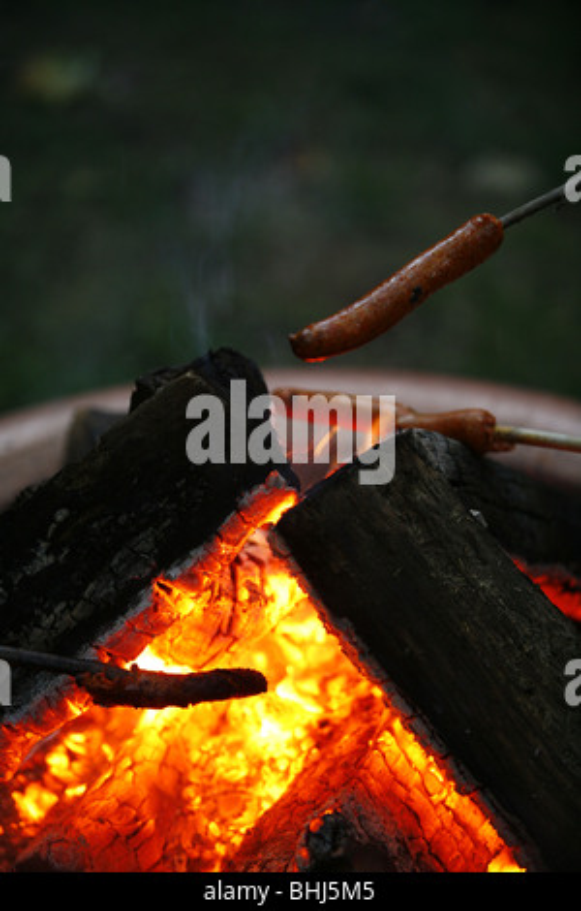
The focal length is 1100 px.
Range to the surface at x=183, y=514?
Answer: 49.5 cm
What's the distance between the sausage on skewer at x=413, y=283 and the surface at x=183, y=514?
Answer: 15.0 cm
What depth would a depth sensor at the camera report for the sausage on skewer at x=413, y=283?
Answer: 50.9 cm
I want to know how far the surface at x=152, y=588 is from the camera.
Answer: 49.0 cm
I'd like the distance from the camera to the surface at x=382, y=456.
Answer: 48.7 cm
